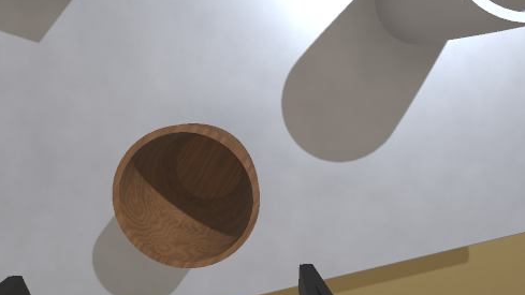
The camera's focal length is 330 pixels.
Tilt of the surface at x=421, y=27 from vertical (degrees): 6
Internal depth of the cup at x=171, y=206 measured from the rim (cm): 9.2
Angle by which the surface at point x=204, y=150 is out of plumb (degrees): 90
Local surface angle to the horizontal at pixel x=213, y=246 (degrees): 89
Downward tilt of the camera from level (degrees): 84
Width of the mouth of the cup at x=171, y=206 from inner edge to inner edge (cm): 6.4
